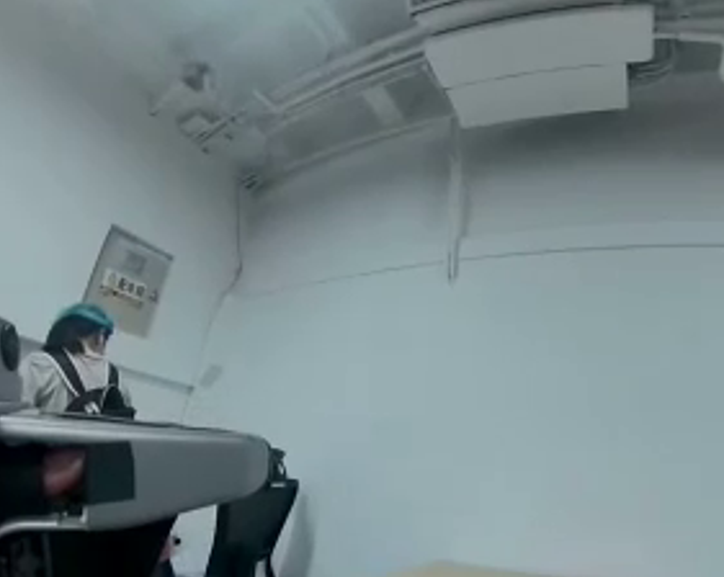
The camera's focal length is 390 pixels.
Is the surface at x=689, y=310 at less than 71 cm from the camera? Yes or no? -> No.
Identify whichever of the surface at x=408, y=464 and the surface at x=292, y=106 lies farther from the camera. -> The surface at x=292, y=106.
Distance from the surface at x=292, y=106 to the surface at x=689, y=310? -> Roughly 213.9 cm.
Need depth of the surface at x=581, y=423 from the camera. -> Roughly 105.6 cm.
